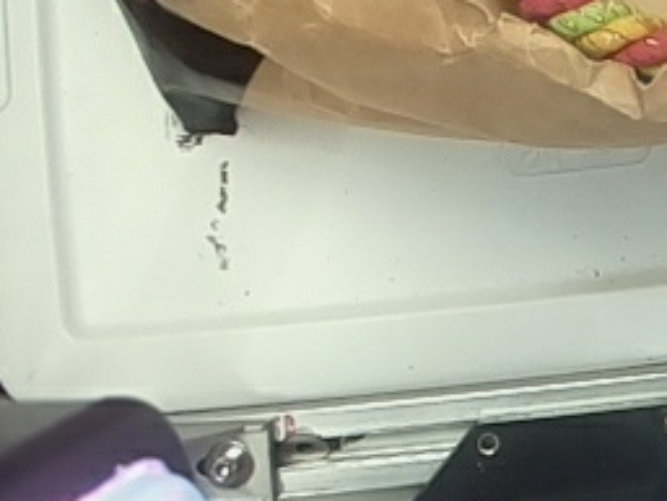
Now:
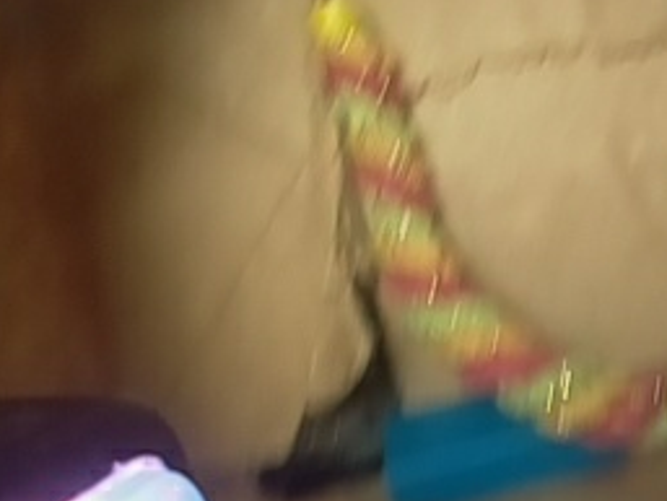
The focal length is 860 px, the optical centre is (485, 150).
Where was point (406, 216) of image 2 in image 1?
out of view
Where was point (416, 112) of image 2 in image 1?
out of view
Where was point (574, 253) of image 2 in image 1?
out of view
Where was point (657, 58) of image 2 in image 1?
out of view
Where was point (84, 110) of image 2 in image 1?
out of view
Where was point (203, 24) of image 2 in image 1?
out of view
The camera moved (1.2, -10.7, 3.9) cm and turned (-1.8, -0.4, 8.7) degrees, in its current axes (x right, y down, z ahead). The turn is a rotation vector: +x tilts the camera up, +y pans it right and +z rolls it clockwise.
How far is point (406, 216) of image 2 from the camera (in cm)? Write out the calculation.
Same point in image 1: out of view, so can't triangulate
Depth by eye ~ 22.8 cm
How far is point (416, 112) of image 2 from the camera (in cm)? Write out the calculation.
Same point in image 1: out of view, so can't triangulate
Depth by eye ~ 24.9 cm
